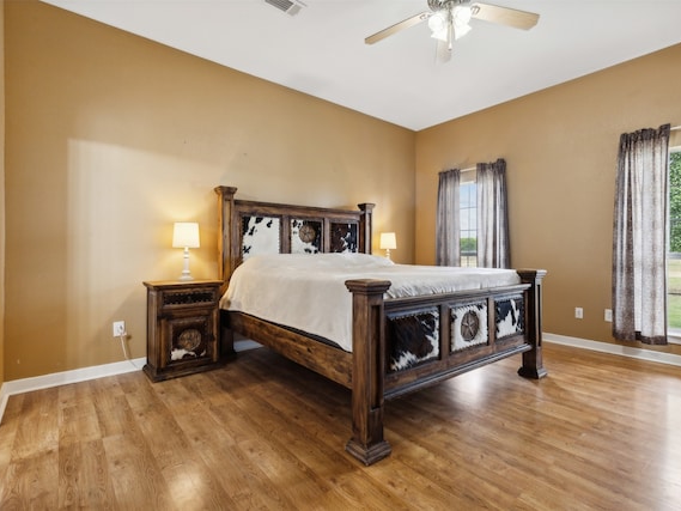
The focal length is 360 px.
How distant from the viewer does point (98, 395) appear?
2561 mm

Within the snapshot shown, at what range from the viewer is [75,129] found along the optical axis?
2.85 metres

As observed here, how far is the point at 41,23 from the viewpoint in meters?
2.74

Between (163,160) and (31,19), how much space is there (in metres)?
1.28

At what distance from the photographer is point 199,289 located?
3048 mm

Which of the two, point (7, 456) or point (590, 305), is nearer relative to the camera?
point (7, 456)

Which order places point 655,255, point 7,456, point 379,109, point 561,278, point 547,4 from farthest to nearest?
point 379,109 → point 561,278 → point 655,255 → point 547,4 → point 7,456

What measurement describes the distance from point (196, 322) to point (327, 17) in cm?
273

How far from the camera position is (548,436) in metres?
1.95

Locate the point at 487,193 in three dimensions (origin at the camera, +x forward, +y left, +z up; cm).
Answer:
(448, -186, 79)

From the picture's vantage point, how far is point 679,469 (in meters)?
1.64

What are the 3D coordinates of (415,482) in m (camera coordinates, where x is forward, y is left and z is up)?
(1.58, -0.34, -1.01)

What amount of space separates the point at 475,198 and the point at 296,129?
2.51m

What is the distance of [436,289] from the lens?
7.08ft

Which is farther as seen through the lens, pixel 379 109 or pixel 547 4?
pixel 379 109

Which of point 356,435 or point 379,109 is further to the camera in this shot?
point 379,109

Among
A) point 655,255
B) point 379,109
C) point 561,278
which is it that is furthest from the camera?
point 379,109

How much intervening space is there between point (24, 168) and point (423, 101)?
4.02 metres

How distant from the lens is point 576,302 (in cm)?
382

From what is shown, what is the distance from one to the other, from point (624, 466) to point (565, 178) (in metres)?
3.09

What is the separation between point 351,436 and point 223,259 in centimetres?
215

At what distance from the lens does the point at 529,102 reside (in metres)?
4.17

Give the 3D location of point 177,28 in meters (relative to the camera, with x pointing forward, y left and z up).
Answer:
(3.05, 1.38, 1.94)
